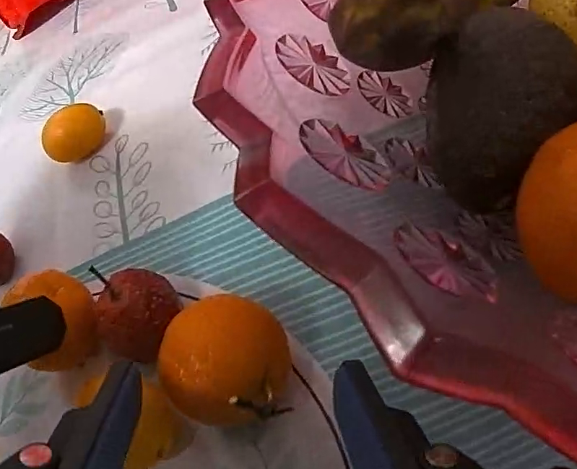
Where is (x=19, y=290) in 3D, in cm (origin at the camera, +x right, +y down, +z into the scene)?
(-9.9, 2.0, 14.1)

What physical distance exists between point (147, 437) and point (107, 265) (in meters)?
0.088

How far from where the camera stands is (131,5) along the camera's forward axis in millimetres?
307

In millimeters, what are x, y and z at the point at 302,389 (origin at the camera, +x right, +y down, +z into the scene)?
(5, 49, 136)

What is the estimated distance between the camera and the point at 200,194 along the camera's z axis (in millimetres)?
187

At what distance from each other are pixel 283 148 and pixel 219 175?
9.3 cm

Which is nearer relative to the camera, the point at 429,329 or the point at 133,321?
the point at 429,329

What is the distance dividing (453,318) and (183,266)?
0.399 ft

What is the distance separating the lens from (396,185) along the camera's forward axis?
12.0 centimetres

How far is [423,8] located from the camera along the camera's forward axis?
0.090m

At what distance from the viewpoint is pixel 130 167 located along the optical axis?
0.681 feet

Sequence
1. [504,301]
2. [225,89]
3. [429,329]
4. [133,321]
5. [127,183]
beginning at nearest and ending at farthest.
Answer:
[429,329] < [504,301] < [225,89] < [133,321] < [127,183]

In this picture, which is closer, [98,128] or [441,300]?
[441,300]

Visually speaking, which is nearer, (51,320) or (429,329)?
(429,329)

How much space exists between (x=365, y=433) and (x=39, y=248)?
185 mm

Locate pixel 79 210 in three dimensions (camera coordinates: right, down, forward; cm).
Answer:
(-10.5, -1.3, 20.5)

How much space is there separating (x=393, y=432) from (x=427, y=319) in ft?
0.108

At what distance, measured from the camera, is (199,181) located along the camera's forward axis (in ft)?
0.626

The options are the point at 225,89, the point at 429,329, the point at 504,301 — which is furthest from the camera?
the point at 225,89

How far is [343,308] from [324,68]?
0.081m

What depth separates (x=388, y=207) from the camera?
0.107m

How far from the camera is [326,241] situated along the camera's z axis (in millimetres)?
81

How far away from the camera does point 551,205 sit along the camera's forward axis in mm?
83
